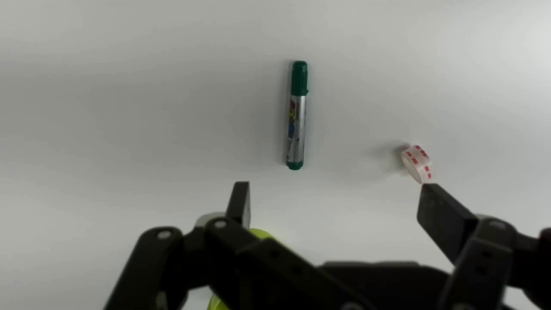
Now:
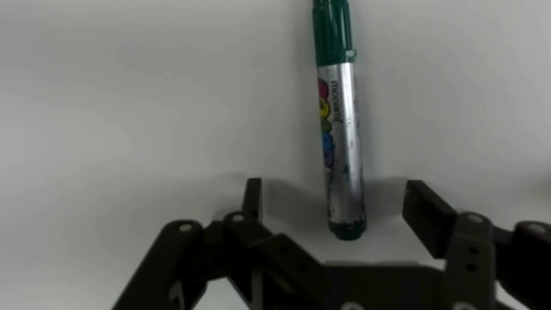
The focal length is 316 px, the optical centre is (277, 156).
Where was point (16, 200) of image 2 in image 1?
[120, 140]
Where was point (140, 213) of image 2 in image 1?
[191, 152]
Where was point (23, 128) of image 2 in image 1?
[132, 103]
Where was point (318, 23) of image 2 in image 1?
[294, 76]
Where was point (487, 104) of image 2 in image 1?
[358, 116]
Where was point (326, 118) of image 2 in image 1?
[292, 117]
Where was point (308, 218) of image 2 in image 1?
[276, 159]
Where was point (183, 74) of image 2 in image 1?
[226, 87]
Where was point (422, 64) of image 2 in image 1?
[334, 96]
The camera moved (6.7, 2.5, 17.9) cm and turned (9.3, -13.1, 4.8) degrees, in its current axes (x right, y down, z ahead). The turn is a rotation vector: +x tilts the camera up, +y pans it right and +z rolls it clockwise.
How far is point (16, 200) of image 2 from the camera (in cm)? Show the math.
Match in image 1: (120, 140)
Lens distortion: small
With the camera's turn undone = (120, 140) rotated by (-9.3, 13.1, -4.8) degrees = (203, 200)
Shift in x = 203 - 16 = 187 px
Pixels from centre = 203 - 277 = -74 px
Depth = (focal length * move right - pixels from centre * move ahead) / shift = (316 * 6.7 - (-74) * 17.9) / 187 = (2117.2 - (-1324.6)) / 187 = 3441.8 / 187 = 18.4 cm
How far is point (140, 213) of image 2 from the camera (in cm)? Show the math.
Match in image 1: (191, 152)
Lens distortion: small
With the camera's turn undone = (191, 152) rotated by (-9.3, 13.1, -4.8) degrees = (267, 207)
Shift in x = 267 - 140 = 127 px
Pixels from centre = 267 - 277 = -10 px
Depth = (focal length * move right - pixels from centre * move ahead) / shift = (316 * 6.7 - (-10) * 17.9) / 127 = (2117.2 - (-179)) / 127 = 2296.2 / 127 = 18.1 cm
